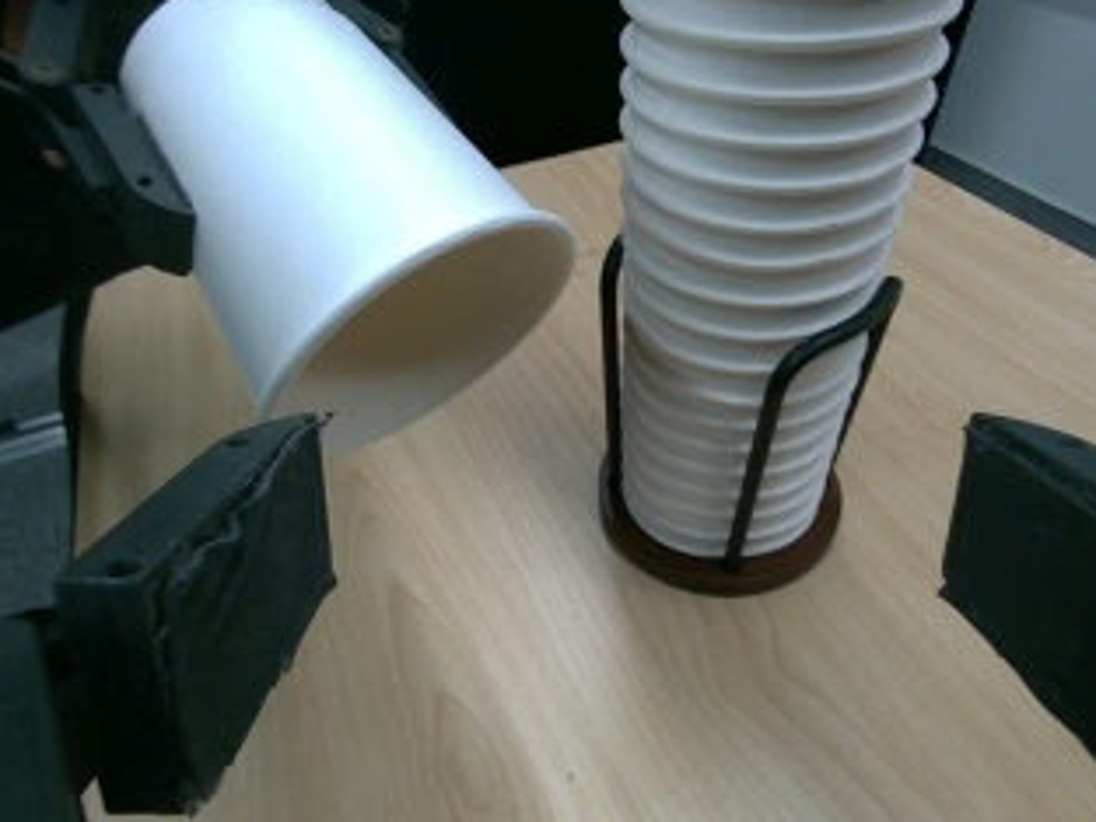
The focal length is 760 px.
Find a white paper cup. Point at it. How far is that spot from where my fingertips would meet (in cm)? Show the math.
Where the fingertips would meet: at (629, 446), depth: about 11.2 cm
White paper cup: at (383, 267), depth: about 13.6 cm
Forward = object depth - fingertip depth = 13.6 - 11.2 = 2.4 cm
Right of the fingertips: about -4.2 cm
Down from the fingertips: about -3.0 cm
Distance = sqrt(forward^2 + right^2 + down^2) = sqrt(2.4^2 + (-4.2)^2 + (-3.0)^2) = 5.7 cm
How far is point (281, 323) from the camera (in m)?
0.141
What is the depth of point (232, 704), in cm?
6.7
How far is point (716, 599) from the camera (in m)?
0.308
